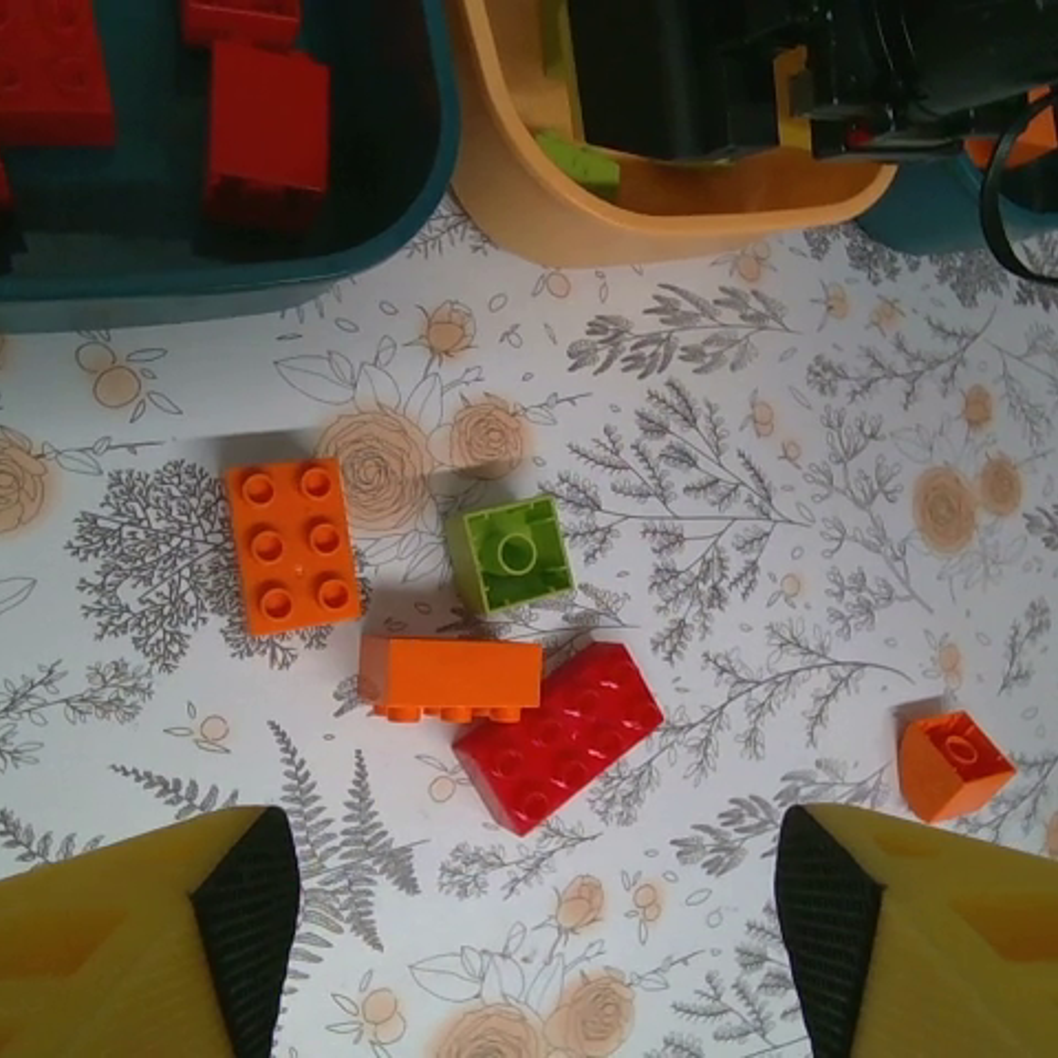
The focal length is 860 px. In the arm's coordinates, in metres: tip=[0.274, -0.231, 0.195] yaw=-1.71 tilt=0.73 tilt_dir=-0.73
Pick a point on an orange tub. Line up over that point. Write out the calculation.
Orange tub: at (512, 208)
Spot straight below the gripper: (267, 721)
Offset right in the picture: about 0.063 m
Offset up in the picture: about 0.153 m
Picture right, in the arm's axes = (cos(yaw), sin(yaw)) = (cos(-1.71), sin(-1.71)) = (-0.139, -0.990)
Picture up, in the arm's axes = (-sin(yaw), cos(yaw)) = (0.990, -0.139)
Move = offset right * picture right + offset up * picture up = 0.063 * (-0.139, -0.990) + 0.153 * (0.990, -0.139) = (0.143, -0.084) m
Goal = tip + move = (0.274, -0.231) + (0.143, -0.084) = (0.417, -0.315) m
Distance to move = sqrt(0.143^2 + (-0.084)^2) = 0.166 m
Lined up before moving (within 0.02 m)? 0.166 >= 0.02, so no
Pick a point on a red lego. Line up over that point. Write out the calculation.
Red lego: at (527, 765)
Spot straight below the gripper: (267, 721)
Offset right in the picture: about 0.076 m
Offset up in the picture: about -0.017 m
Picture right, in the arm's axes = (cos(yaw), sin(yaw)) = (cos(-1.71), sin(-1.71)) = (-0.139, -0.990)
Picture up, in the arm's axes = (-sin(yaw), cos(yaw)) = (0.990, -0.139)
Move = offset right * picture right + offset up * picture up = 0.076 * (-0.139, -0.990) + (-0.017) * (0.990, -0.139) = (-0.027, -0.073) m
Goal = tip + move = (0.274, -0.231) + (-0.027, -0.073) = (0.247, -0.304) m
Distance to move = sqrt((-0.027)^2 + (-0.073)^2) = 0.078 m
Lined up before moving (within 0.02 m)? 0.078 >= 0.02, so no
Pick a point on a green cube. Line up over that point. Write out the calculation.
Green cube: at (508, 549)
Spot straight below the gripper: (267, 721)
Offset right in the picture: about 0.072 m
Offset up in the picture: about 0.051 m
Picture right, in the arm's axes = (cos(yaw), sin(yaw)) = (cos(-1.71), sin(-1.71)) = (-0.139, -0.990)
Picture up, in the arm's axes = (-sin(yaw), cos(yaw)) = (0.990, -0.139)
Move = offset right * picture right + offset up * picture up = 0.072 * (-0.139, -0.990) + 0.051 * (0.990, -0.139) = (0.040, -0.078) m
Goal = tip + move = (0.274, -0.231) + (0.040, -0.078) = (0.314, -0.309) m
Distance to move = sqrt(0.040^2 + (-0.078)^2) = 0.088 m
Lined up before moving (within 0.02 m)? 0.088 >= 0.02, so no
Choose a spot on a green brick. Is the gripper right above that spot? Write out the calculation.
Green brick: at (591, 164)
Spot straight below the gripper: (267, 721)
Offset right in the picture: about 0.092 m
Offset up in the picture: about 0.175 m
Picture right, in the arm's axes = (cos(yaw), sin(yaw)) = (cos(-1.71), sin(-1.71)) = (-0.139, -0.990)
Picture up, in the arm's axes = (-sin(yaw), cos(yaw)) = (0.990, -0.139)
Move = offset right * picture right + offset up * picture up = 0.092 * (-0.139, -0.990) + 0.175 * (0.990, -0.139) = (0.160, -0.115) m
Goal = tip + move = (0.274, -0.231) + (0.160, -0.115) = (0.434, -0.346) m
Distance to move = sqrt(0.160^2 + (-0.115)^2) = 0.197 m
Lined up (within 0.02 m)? 0.197 >= 0.02, so no
